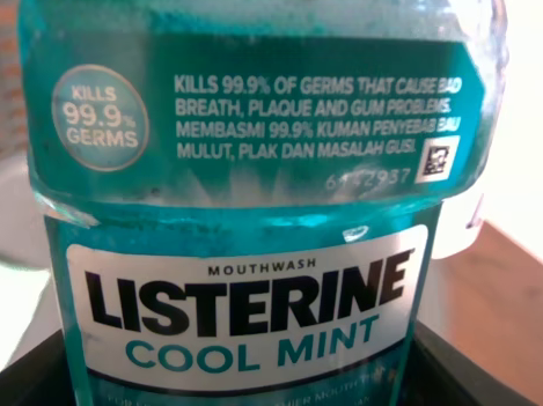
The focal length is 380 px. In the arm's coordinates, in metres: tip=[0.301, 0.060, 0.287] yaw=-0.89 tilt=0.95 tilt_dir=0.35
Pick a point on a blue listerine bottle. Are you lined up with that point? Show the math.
Blue listerine bottle: at (225, 68)
Spot straight below the gripper: (232, 331)
Offset right in the image ≈ -0.026 m
Offset up in the image ≈ 0.026 m
Image right, in the arm's axes = (cos(yaw), sin(yaw)) = (cos(-0.89), sin(-0.89)) = (0.629, -0.777)
Image up, in the arm's axes = (-sin(yaw), cos(yaw)) = (0.777, 0.629)
Move = offset right · image right + offset up · image up = -0.026 · (0.629, -0.777) + 0.026 · (0.777, 0.629) = (0.004, 0.037) m
Goal = tip + move = (0.301, 0.060) + (0.004, 0.037) = (0.305, 0.097) m
Length of the move = √(0.004² + 0.037²) = 0.037 m
Lined up (within 0.02 m)? 0.037 ≥ 0.02, so no
